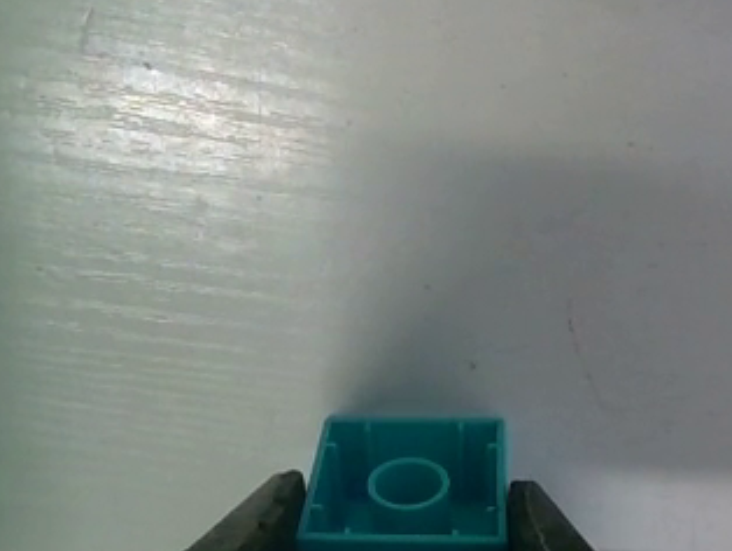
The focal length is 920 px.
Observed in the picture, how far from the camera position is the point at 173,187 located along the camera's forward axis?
14.5 cm

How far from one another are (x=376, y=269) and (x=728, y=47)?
0.06m

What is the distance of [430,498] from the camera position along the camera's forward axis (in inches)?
5.73

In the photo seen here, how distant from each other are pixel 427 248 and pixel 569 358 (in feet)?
0.10

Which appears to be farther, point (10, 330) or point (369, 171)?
point (10, 330)

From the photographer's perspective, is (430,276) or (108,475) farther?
(108,475)

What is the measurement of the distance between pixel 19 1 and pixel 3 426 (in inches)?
2.97

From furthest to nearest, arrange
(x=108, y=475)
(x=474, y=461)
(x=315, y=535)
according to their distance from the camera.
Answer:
(x=108, y=475), (x=474, y=461), (x=315, y=535)

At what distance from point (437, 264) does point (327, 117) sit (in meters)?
0.03

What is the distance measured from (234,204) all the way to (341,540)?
0.05 meters

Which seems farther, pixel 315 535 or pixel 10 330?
pixel 10 330

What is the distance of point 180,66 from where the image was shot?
13.6cm

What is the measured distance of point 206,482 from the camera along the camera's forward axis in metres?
0.17

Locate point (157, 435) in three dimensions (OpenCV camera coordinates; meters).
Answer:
(-0.037, 0.029, 0.166)

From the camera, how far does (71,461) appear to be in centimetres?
17.1

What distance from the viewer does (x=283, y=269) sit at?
148 mm

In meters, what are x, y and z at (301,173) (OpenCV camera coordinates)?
(-0.009, -0.015, 0.141)

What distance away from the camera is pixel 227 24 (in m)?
0.13

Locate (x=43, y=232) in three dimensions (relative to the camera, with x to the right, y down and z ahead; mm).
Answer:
(-51, -6, 151)

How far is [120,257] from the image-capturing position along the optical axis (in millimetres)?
151

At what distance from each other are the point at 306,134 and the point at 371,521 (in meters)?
0.06

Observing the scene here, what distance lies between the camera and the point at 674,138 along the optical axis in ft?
0.43

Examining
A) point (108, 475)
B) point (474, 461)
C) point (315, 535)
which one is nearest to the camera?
point (315, 535)
